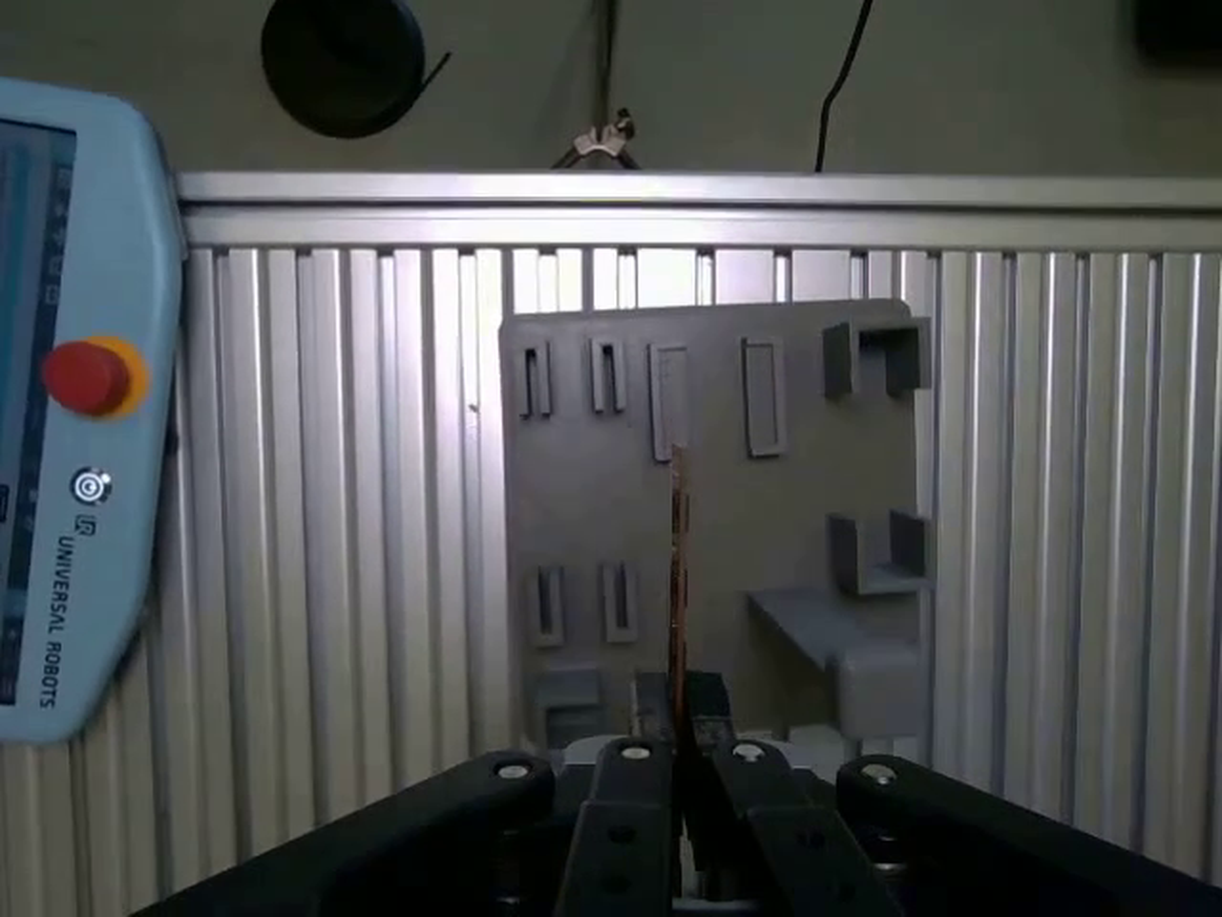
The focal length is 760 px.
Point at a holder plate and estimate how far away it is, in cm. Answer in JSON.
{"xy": [575, 497], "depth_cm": 37.0}
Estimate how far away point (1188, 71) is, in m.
1.197
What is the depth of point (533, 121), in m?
1.147
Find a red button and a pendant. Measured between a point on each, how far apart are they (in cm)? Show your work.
Red button: pixel (88, 375), depth ≈ 31.2 cm
Pendant: pixel (58, 537), depth ≈ 33.3 cm
Difference in the image plane ≈ 7.5 cm
Depth difference = 33.3 - 31.2 = 2.1 cm
Straight-line distance = √(difference in the image plane² + depth difference²) = √(7.5² + 2.1²) = 7.8 cm
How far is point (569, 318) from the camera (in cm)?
36.5
